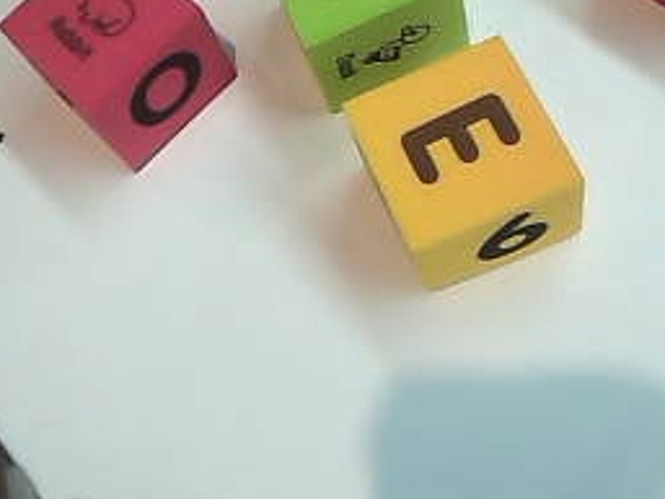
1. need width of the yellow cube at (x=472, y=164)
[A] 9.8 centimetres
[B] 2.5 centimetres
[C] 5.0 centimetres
C
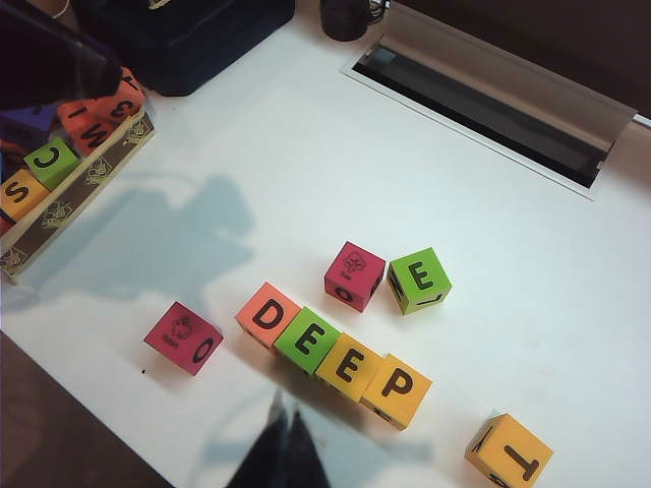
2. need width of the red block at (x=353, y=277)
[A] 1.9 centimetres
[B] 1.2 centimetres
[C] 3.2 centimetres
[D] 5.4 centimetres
D
